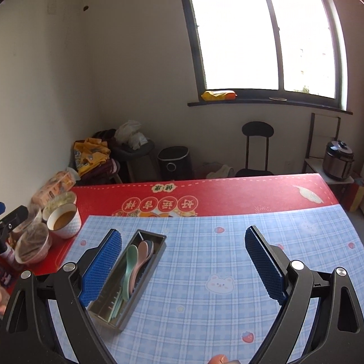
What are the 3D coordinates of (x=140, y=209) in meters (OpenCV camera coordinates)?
(-0.153, 0.101, 0.615)

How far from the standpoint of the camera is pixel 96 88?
1.17 metres

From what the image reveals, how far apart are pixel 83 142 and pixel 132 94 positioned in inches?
20.62

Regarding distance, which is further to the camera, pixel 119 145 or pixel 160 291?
pixel 119 145

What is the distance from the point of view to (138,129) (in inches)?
46.54

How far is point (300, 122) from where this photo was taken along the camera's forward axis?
3.696 feet

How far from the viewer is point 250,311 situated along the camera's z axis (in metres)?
0.28

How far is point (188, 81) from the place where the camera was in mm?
1112

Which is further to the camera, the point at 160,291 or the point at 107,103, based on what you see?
the point at 107,103

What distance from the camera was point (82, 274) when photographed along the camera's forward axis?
0.07 meters

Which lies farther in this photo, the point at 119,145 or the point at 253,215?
the point at 119,145

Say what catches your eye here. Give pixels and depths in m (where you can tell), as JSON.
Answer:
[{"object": "narrow metal utensil tray", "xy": [106, 290], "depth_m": 0.341}, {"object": "blue checked mat", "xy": [212, 252], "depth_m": 0.428}, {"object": "pink spoon", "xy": [141, 256], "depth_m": 0.403}, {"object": "green spoon", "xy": [130, 266], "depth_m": 0.384}, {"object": "rice cooker", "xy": [338, 160]}]

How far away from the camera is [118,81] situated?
113.7cm

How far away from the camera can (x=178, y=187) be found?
2.278 ft

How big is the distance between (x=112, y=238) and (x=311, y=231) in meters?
0.54

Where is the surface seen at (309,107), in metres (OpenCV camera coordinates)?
(1.044, -0.618, 1.040)

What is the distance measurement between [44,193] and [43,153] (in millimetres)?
277

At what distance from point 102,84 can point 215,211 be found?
1.32m
